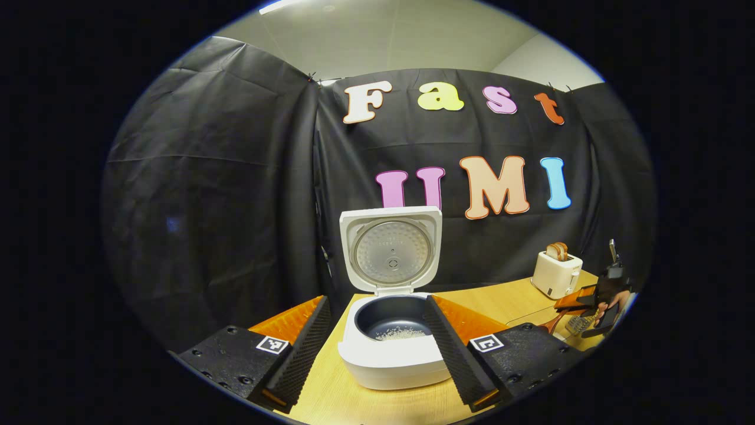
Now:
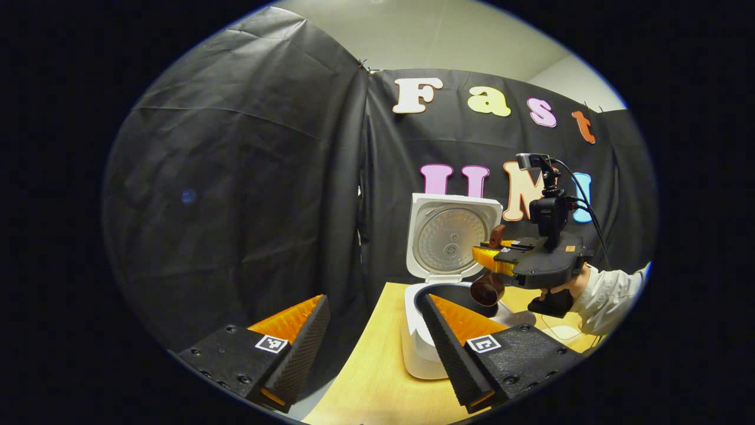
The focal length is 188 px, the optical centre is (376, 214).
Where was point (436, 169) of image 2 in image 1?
[390, 176]
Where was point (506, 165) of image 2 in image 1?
[463, 161]
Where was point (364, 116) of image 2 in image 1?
[314, 132]
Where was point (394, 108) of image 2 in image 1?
[344, 119]
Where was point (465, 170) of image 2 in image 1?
[419, 173]
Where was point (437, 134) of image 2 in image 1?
[388, 140]
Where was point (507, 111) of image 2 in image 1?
[460, 104]
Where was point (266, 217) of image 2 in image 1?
[222, 245]
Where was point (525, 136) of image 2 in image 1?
[482, 128]
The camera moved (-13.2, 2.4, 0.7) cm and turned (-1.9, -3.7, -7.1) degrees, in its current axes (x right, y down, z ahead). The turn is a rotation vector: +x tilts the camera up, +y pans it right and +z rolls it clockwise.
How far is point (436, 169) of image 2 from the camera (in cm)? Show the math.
Same point in image 1: (390, 176)
Lens distortion: too large to triangulate
Estimated depth ≈ 80.6 cm
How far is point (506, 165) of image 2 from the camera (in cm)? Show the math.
Same point in image 1: (463, 161)
Lens distortion: too large to triangulate
Estimated depth ≈ 65.8 cm
